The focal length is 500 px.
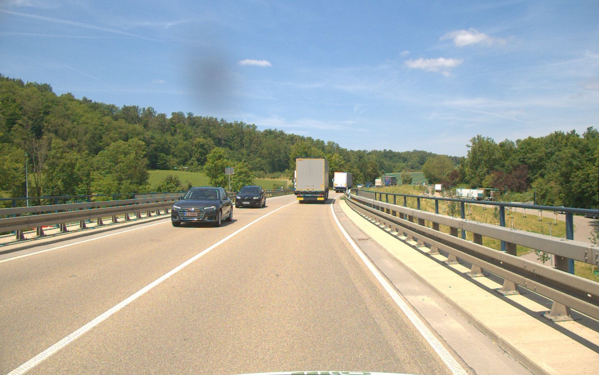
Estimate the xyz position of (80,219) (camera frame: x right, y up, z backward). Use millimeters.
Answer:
(-7041, -1043, -15868)

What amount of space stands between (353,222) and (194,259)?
12.2m

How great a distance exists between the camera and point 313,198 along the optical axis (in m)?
43.5

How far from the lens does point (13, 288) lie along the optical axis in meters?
7.51

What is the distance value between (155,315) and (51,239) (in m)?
9.14

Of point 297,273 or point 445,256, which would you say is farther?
point 445,256

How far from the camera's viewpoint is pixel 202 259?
1068 centimetres

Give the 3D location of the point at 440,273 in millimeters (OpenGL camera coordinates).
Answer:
(2318, -1445, -8550)

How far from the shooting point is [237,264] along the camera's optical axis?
10076mm

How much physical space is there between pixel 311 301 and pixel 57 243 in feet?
30.3

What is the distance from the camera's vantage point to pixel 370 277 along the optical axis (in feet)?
28.5

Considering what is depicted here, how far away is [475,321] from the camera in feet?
19.0

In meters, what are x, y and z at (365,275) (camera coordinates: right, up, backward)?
(1.09, -1.55, -9.06)

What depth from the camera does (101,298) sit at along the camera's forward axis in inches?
277

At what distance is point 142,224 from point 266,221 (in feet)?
17.6

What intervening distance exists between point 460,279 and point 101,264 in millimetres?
6772

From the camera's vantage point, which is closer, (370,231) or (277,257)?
(277,257)

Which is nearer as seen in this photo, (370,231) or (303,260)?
(303,260)

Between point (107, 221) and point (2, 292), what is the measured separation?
526 inches

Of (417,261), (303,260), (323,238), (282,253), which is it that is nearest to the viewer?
(417,261)

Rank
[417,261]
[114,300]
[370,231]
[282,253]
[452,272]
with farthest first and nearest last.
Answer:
1. [370,231]
2. [282,253]
3. [417,261]
4. [452,272]
5. [114,300]

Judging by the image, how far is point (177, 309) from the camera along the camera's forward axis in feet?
20.7

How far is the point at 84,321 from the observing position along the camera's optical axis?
5725 millimetres
